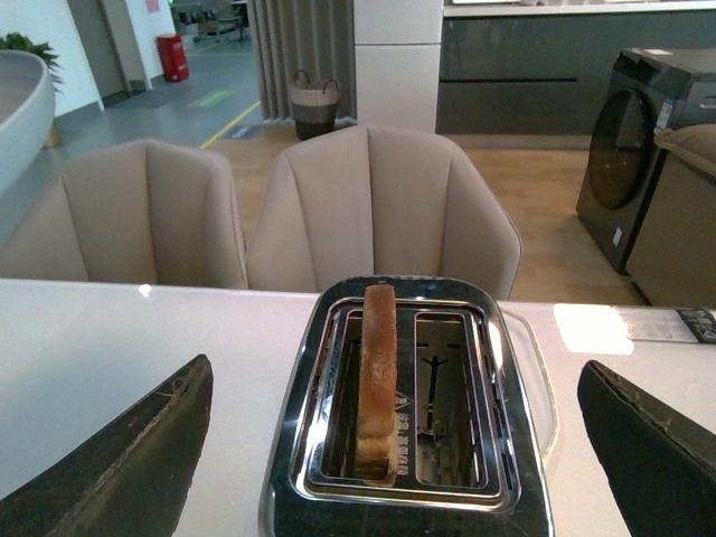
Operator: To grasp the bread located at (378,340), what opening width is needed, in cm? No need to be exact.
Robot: 2
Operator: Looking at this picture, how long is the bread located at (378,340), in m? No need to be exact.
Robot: 0.12
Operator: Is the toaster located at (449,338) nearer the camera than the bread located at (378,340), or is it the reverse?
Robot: bread
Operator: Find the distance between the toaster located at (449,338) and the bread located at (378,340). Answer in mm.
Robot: 126
